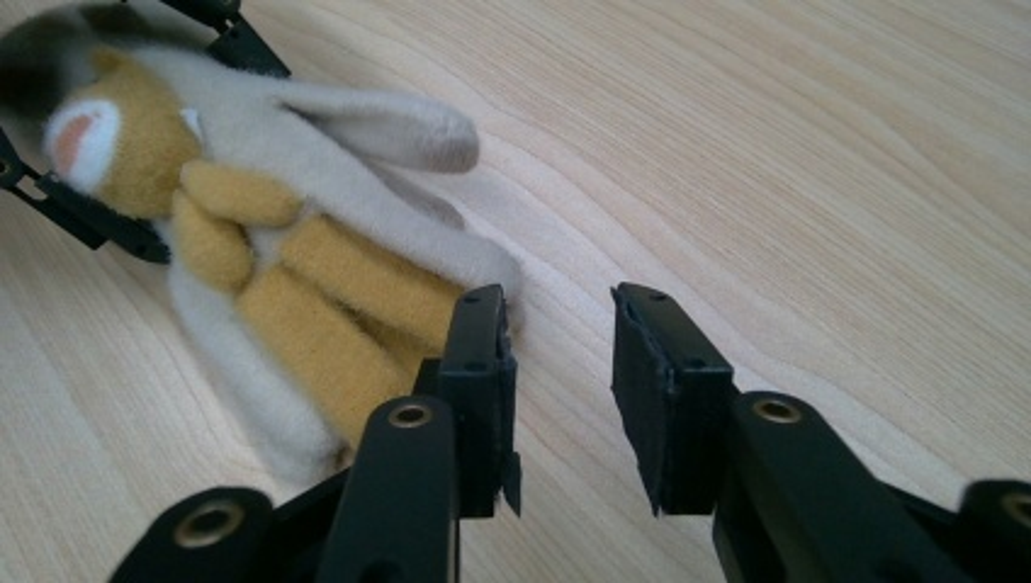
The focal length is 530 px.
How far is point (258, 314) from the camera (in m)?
0.144
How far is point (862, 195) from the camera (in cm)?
18.9
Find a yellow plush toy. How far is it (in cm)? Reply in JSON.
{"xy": [319, 275], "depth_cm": 14.5}
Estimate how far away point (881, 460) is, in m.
0.148
